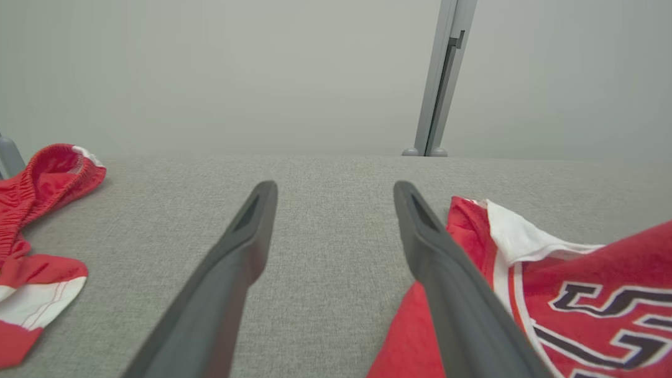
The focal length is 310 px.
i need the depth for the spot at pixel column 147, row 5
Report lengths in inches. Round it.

21 inches

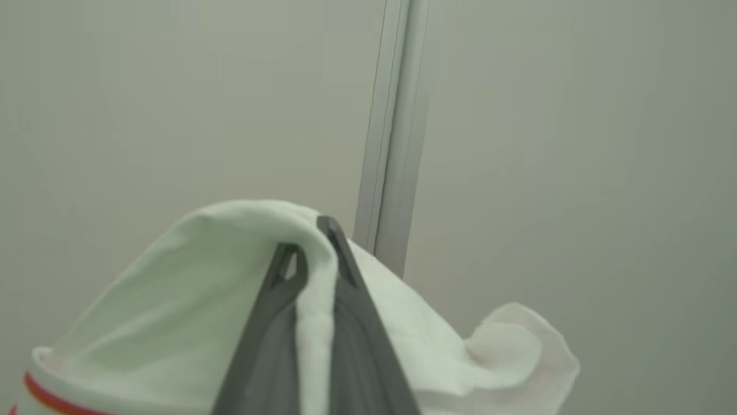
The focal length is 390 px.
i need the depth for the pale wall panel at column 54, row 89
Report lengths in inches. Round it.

12 inches

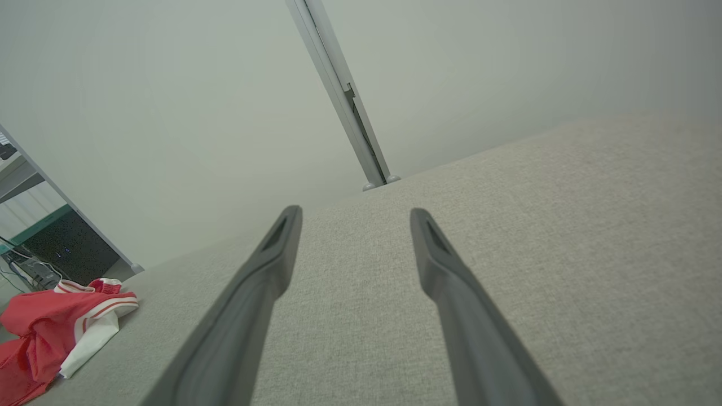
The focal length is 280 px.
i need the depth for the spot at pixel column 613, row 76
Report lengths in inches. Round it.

22 inches

